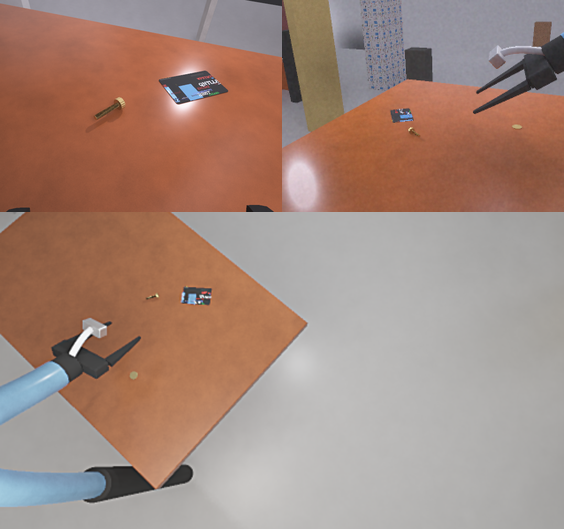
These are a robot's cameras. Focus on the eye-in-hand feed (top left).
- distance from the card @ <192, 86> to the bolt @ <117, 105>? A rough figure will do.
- about 12 cm
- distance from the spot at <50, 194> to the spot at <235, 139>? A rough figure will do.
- about 19 cm
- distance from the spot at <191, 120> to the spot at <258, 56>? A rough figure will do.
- about 24 cm
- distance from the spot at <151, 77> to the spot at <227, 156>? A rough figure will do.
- about 15 cm
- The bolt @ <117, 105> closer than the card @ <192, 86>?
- yes
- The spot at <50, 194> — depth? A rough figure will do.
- about 16 cm
